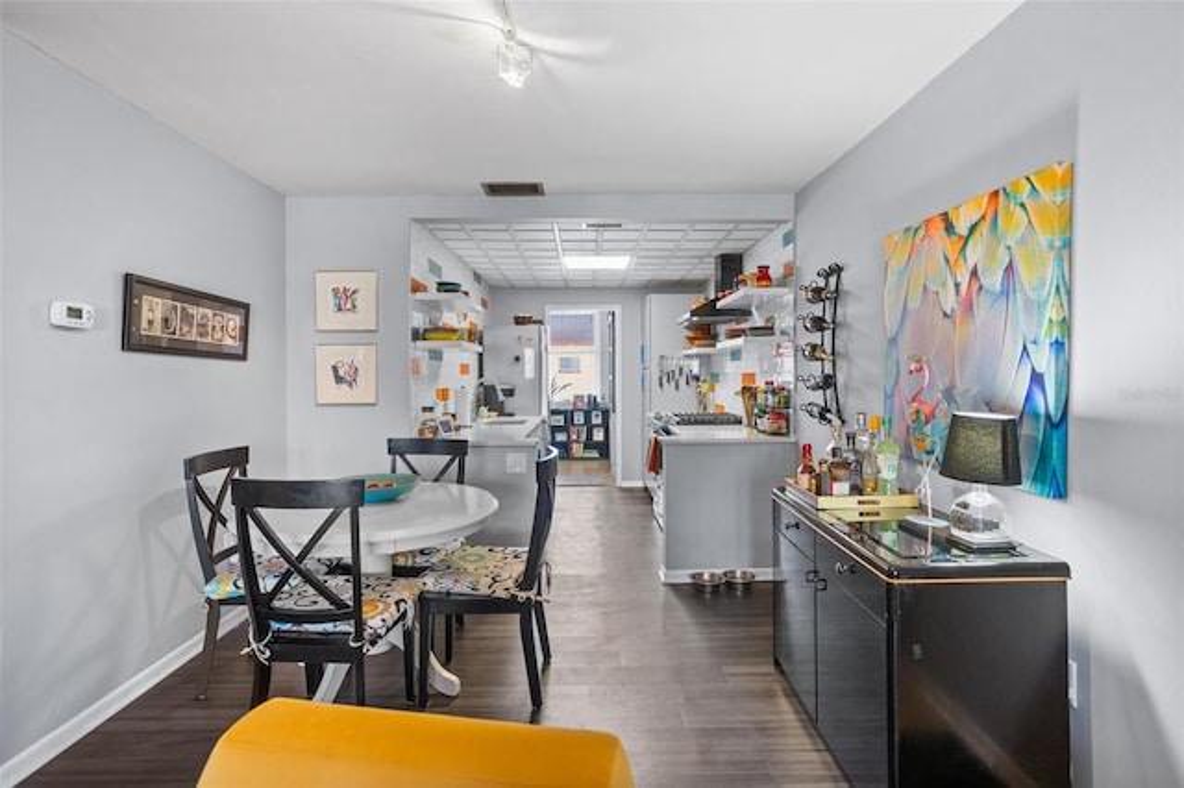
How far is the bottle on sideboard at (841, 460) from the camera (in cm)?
225.4
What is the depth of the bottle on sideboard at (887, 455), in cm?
224.8
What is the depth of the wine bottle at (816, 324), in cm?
335.5
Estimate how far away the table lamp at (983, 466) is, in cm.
170.0
